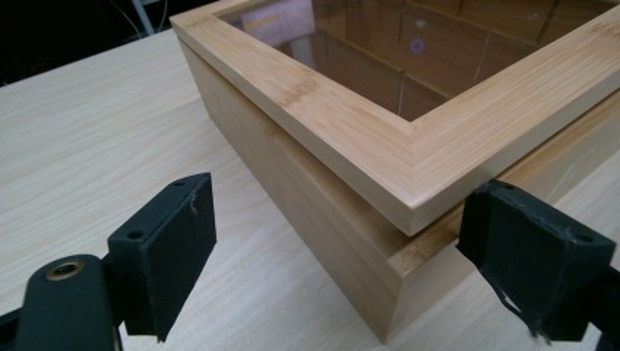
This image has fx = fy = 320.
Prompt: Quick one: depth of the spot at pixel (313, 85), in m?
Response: 0.110 meters.

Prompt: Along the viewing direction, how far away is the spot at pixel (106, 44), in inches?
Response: 65.7 inches.

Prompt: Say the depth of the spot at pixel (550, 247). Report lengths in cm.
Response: 6.4 centimeters.

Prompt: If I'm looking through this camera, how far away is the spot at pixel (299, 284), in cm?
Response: 17.4 centimeters.

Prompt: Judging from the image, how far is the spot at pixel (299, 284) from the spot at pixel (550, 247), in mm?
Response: 131 millimeters.

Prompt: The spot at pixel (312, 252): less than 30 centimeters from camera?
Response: Yes.

